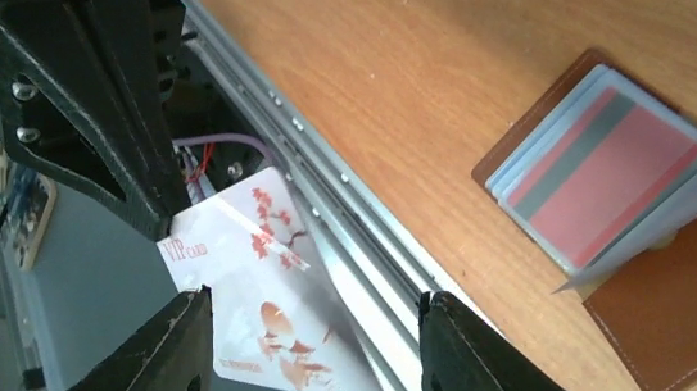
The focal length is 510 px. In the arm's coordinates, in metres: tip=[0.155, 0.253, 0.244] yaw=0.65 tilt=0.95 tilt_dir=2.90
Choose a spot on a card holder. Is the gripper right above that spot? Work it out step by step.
Card holder: pixel (670, 287)
Spot straight below the gripper: (341, 312)
Error right in the picture: about 0.030 m
Error up in the picture: about -0.002 m
Picture right, in the arm's axes = (cos(yaw), sin(yaw)) = (cos(0.65), sin(0.65)) = (0.796, 0.605)
Picture up, in the arm's axes = (-sin(yaw), cos(yaw)) = (-0.605, 0.796)
Move = error right * picture right + error up * picture up = 0.030 * (0.796, 0.605) + (-0.002) * (-0.605, 0.796) = (0.025, 0.017) m
New position = tip + move = (0.155, 0.253) + (0.025, 0.017) = (0.180, 0.270) m
Length of the move = sqrt(0.025^2 + 0.017^2) = 0.030 m
Lined up (within 0.02 m)? 0.030 >= 0.02, so no
